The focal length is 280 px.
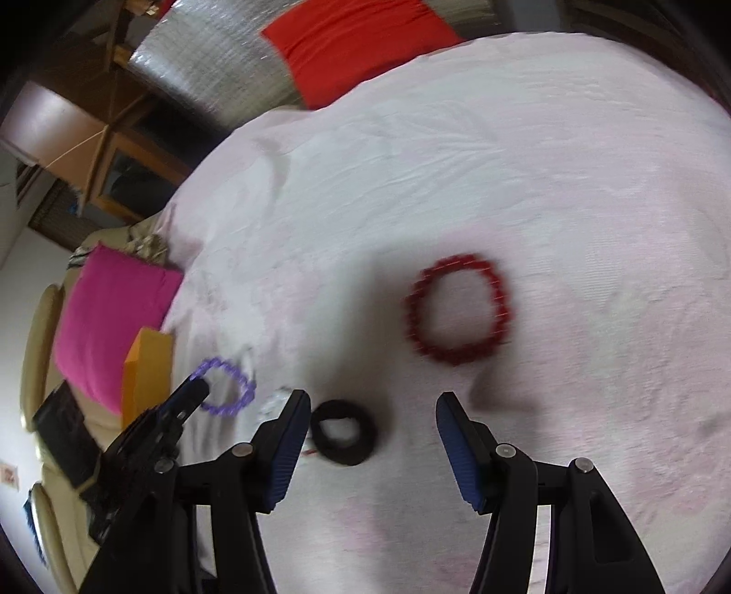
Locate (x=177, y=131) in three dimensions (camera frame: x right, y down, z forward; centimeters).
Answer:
(-65.7, -65.1, 62.3)

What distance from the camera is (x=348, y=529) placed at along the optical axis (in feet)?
0.45

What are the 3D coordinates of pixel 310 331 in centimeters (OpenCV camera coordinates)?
(-4.4, 0.7, 20.4)

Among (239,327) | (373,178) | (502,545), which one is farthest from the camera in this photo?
(239,327)

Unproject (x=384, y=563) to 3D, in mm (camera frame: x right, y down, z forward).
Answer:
(8, 138, 116)

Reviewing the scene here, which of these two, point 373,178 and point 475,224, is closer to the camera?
point 475,224

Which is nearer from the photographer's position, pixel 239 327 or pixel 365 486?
pixel 365 486

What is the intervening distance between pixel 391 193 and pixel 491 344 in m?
0.14

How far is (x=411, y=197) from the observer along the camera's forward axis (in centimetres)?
18.9

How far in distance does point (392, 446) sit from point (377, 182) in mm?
202

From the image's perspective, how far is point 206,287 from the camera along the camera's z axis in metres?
0.36

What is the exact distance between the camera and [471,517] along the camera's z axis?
0.10 meters

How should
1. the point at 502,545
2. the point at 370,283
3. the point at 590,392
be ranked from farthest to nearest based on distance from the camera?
the point at 370,283, the point at 590,392, the point at 502,545

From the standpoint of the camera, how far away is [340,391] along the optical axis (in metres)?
0.17

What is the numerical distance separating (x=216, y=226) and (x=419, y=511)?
0.58m

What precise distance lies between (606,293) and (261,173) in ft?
1.50

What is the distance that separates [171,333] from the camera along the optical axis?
406 mm

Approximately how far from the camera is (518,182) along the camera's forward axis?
146 mm

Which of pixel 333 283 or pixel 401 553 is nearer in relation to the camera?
pixel 401 553

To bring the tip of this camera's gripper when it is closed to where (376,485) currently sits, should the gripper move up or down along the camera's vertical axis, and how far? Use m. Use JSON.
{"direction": "down", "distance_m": 0.054}

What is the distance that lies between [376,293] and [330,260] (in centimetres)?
5.7

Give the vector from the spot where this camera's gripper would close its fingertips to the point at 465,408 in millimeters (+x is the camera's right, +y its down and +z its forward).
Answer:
(45, 5, -2)

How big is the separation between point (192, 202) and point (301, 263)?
473mm

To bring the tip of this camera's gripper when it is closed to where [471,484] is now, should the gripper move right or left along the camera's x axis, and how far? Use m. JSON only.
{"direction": "right", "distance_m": 0.029}

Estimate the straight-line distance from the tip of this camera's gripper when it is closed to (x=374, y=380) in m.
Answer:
0.03

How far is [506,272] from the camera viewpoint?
136mm

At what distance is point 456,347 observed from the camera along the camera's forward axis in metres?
0.14
